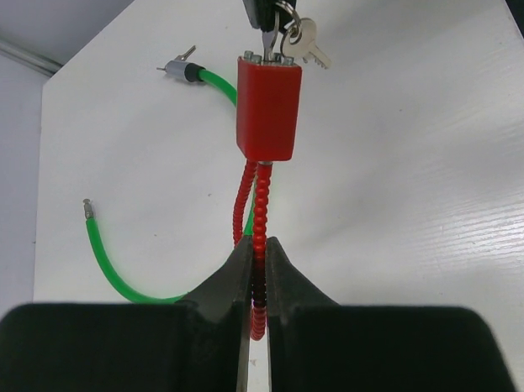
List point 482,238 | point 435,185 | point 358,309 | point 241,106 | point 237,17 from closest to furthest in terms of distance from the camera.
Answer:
point 358,309
point 241,106
point 482,238
point 435,185
point 237,17

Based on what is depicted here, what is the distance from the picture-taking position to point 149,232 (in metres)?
0.402

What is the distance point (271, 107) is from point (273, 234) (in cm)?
21.0

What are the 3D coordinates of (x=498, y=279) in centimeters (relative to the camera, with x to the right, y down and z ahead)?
(15.1, 5.4, 20.3)

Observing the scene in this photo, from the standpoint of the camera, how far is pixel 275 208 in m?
0.306

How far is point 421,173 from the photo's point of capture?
240 mm

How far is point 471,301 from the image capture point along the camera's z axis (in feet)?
0.685

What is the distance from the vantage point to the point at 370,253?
0.820 ft

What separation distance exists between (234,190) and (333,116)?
0.122m

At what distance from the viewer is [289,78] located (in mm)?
98

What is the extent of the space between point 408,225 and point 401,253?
21 millimetres

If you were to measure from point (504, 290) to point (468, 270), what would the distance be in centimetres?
2.2

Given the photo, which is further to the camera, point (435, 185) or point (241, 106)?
point (435, 185)

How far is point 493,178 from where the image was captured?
0.703ft

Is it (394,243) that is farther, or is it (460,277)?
(394,243)

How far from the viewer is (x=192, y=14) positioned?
42.9cm

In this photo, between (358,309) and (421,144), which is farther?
(421,144)

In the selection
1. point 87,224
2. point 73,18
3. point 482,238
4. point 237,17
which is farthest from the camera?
point 73,18

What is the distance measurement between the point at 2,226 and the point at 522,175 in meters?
0.682

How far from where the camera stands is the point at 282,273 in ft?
0.322

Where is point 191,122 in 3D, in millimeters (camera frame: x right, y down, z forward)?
(-84, -87, 392)

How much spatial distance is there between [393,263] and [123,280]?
0.328 metres

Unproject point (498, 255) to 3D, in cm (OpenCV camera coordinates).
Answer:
(15.3, 3.8, 20.6)
